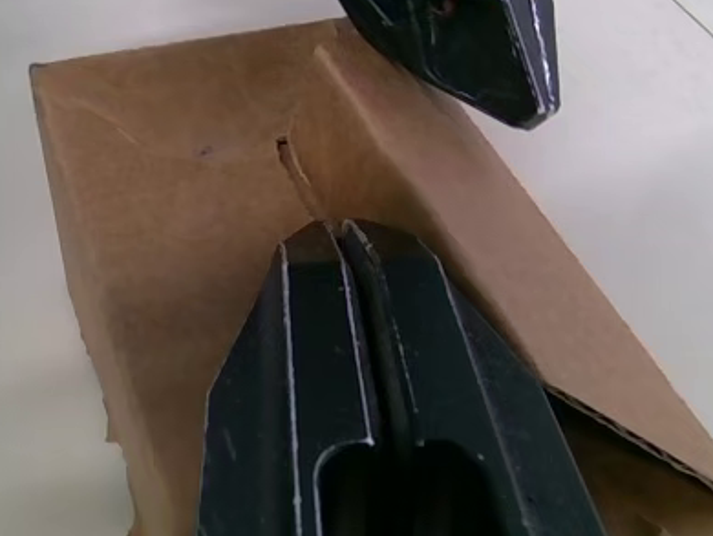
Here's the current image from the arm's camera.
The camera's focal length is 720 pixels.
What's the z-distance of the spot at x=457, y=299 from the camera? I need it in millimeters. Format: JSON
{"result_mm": 80}
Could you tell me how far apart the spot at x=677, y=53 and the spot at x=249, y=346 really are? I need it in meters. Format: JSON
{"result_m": 0.228}
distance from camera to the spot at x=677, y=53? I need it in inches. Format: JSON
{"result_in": 9.8}
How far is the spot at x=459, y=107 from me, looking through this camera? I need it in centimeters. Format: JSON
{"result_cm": 12.6}
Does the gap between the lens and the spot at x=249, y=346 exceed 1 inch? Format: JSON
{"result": true}
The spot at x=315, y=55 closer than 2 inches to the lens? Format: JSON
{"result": false}
